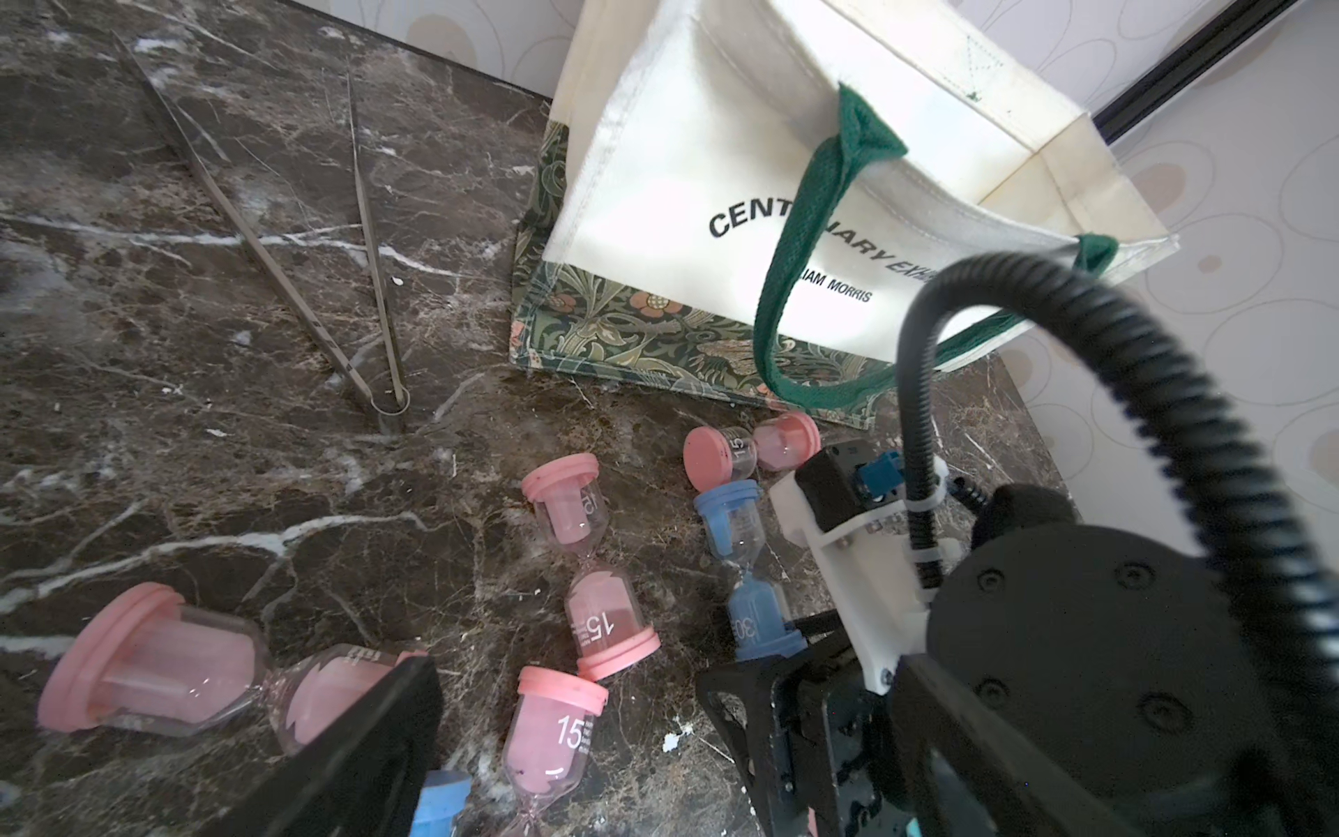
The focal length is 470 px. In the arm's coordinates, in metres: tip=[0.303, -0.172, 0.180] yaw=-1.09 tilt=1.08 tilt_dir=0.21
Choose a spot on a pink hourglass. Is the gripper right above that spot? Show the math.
Pink hourglass: at (616, 637)
Going straight down, the gripper lands at: (512, 703)
Error right in the picture ≈ 0.043 m
Error up in the picture ≈ 0.027 m
Picture right, in the arm's axes = (cos(yaw), sin(yaw)) = (cos(-1.09), sin(-1.09)) = (0.462, -0.887)
Picture up, in the arm's axes = (-sin(yaw), cos(yaw)) = (0.887, 0.462)
Move = error right * picture right + error up * picture up = 0.043 * (0.462, -0.887) + 0.027 * (0.887, 0.462) = (0.044, -0.026) m
Goal = tip + move = (0.303, -0.172) + (0.044, -0.026) = (0.347, -0.198) m
Distance to move = sqrt(0.044^2 + (-0.026)^2) = 0.051 m
Lined up (within 0.02 m)? 0.051 >= 0.02, so no
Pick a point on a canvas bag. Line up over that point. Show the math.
Canvas bag: at (718, 100)
Going straight down, the gripper lands at: (512, 703)
Error right in the picture ≈ 0.016 m
Error up in the picture ≈ 0.190 m
Picture right, in the arm's axes = (cos(yaw), sin(yaw)) = (cos(-1.09), sin(-1.09)) = (0.462, -0.887)
Picture up, in the arm's axes = (-sin(yaw), cos(yaw)) = (0.887, 0.462)
Move = error right * picture right + error up * picture up = 0.016 * (0.462, -0.887) + 0.190 * (0.887, 0.462) = (0.176, 0.074) m
Goal = tip + move = (0.303, -0.172) + (0.176, 0.074) = (0.479, -0.098) m
Distance to move = sqrt(0.176^2 + 0.074^2) = 0.191 m
Lined up before moving (within 0.02 m)? 0.191 >= 0.02, so no
